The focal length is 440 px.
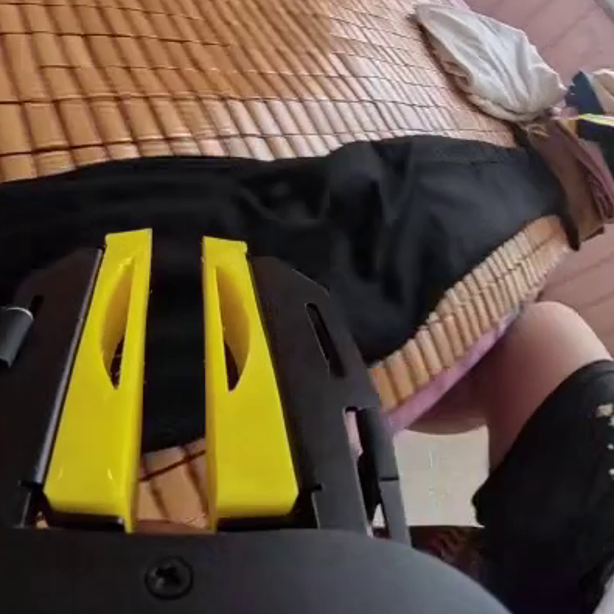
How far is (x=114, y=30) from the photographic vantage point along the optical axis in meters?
0.283

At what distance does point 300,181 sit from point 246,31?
0.213 meters

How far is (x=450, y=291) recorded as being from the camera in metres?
0.415

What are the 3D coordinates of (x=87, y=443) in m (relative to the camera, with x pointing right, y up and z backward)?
(-0.035, -0.024, -0.066)

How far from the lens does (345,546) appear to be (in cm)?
5.9

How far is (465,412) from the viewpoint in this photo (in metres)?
0.602

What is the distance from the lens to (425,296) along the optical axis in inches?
14.58

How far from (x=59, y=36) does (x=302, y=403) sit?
1.083 ft

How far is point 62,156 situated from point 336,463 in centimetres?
24.0

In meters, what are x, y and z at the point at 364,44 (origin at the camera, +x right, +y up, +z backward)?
(0.097, 0.352, -0.539)

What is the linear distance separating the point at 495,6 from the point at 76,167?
1.823 meters

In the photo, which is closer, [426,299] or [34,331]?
[34,331]

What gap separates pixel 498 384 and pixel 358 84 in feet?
1.289

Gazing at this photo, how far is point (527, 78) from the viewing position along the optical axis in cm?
75.6

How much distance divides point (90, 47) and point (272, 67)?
0.616ft

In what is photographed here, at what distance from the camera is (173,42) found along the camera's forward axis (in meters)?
0.321

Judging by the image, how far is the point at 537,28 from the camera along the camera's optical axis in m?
1.362

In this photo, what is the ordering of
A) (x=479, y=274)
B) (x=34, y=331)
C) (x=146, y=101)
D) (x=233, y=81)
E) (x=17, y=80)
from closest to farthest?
(x=34, y=331)
(x=17, y=80)
(x=146, y=101)
(x=233, y=81)
(x=479, y=274)

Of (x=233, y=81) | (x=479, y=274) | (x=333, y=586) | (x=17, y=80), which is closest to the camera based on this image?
(x=333, y=586)

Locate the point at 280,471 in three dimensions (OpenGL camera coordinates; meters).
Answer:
(-0.003, -0.027, -0.071)

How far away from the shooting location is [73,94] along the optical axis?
9.43 inches

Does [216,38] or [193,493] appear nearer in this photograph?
[193,493]

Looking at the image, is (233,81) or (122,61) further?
(233,81)
